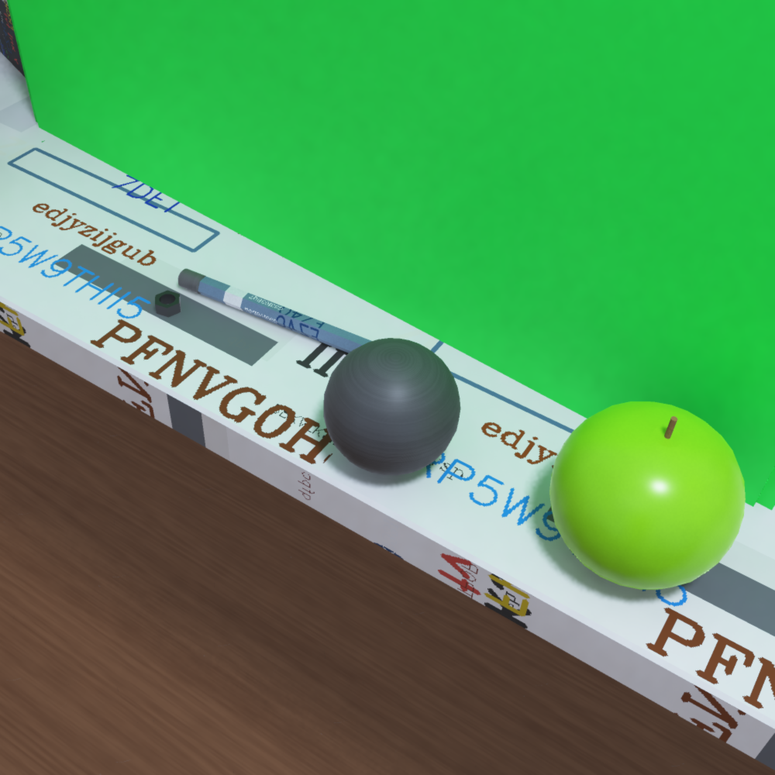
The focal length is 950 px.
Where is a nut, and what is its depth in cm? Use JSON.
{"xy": [170, 301], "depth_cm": 51.6}
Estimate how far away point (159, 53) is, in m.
0.516
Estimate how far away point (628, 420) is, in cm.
37.7
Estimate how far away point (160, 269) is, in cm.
53.7
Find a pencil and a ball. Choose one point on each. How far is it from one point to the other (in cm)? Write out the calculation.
Pencil: pixel (270, 311), depth ≈ 50.3 cm
Ball: pixel (391, 406), depth ≈ 39.8 cm
Offset across the image ≈ 8.0 cm
Depth offset = 50.3 - 39.8 = 10.5 cm
Total distance = √(offset across the image² + depth offset²) = √(8.0² + 10.5²) = 13.2 cm
